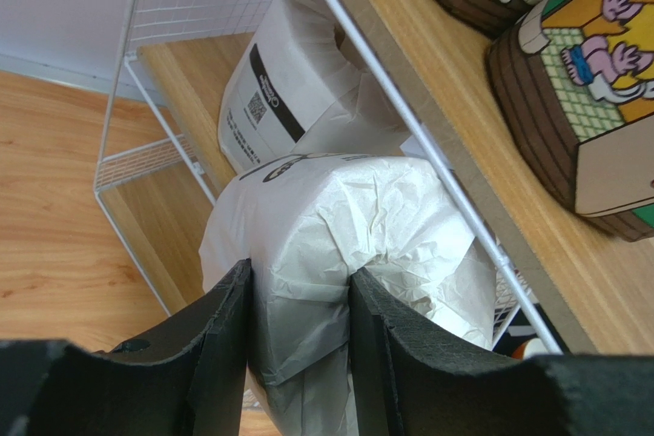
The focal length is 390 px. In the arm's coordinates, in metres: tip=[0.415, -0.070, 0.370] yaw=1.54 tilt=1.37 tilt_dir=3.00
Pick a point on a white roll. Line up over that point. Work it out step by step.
White roll: at (365, 218)
Spot straight below the gripper: (301, 271)
Error right in the image ≈ 0.004 m
Error up in the image ≈ 0.007 m
Image right, in the arm's axes = (cos(yaw), sin(yaw)) = (cos(1.54), sin(1.54)) = (0.031, 1.000)
Image up, in the arm's axes = (-sin(yaw), cos(yaw)) = (-1.000, 0.031)
Move = error right · image right + error up · image up = 0.004 · (0.031, 1.000) + 0.007 · (-1.000, 0.031) = (-0.007, 0.004) m
New position = tip + move = (0.415, -0.070) + (-0.007, 0.004) = (0.408, -0.066) m
Distance to move = √((-0.007)² + 0.004²) = 0.008 m
Already lined up (within 0.02 m)? 0.008 < 0.02, so yes
